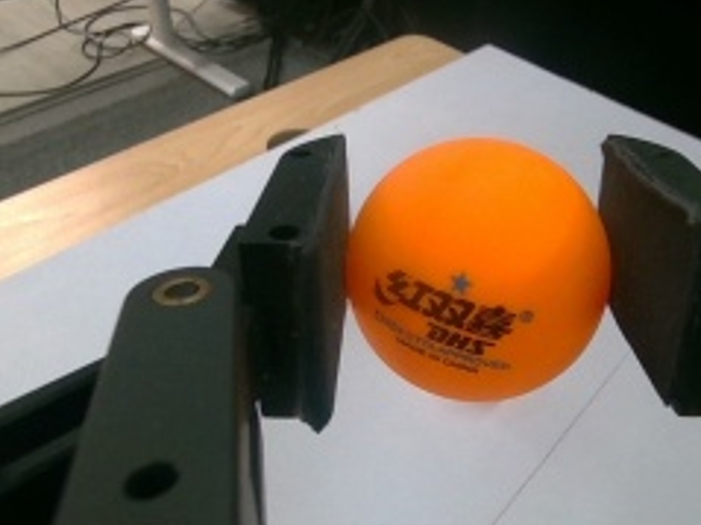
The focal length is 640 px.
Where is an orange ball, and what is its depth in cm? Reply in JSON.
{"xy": [479, 256], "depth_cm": 9.8}
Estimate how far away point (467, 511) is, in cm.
29.5
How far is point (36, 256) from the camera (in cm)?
41.5
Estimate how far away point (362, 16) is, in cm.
165.3
